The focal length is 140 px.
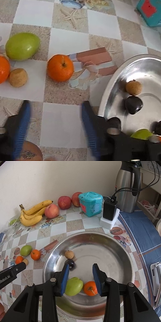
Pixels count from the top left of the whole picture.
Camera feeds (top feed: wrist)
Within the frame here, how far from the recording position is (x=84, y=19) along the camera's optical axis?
25.0cm

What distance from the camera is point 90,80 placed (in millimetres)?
219

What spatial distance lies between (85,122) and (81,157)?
0.112m

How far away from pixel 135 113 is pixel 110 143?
150 mm

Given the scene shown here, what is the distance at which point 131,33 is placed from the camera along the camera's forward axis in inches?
10.85

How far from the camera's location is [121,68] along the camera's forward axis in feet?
0.662

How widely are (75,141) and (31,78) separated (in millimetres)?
108

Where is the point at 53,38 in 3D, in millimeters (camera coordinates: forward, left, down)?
(220, 42, -67)

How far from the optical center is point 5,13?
0.676 feet

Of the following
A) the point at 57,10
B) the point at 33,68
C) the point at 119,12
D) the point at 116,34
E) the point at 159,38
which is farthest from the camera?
the point at 159,38

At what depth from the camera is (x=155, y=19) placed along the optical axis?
0.931ft

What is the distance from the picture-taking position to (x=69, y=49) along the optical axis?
22.4cm

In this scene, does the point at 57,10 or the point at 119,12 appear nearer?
the point at 57,10

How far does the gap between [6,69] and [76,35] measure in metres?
0.131

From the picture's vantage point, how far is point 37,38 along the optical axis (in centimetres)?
19.0

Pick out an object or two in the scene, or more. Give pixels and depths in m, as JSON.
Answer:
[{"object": "tablecloth", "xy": [28, 14], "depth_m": 0.219}, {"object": "green fruit", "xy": [22, 46], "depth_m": 0.170}]

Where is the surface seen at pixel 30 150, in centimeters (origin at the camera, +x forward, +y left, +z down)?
(16.6, 6.1, 9.5)

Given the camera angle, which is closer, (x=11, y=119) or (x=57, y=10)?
(x=11, y=119)
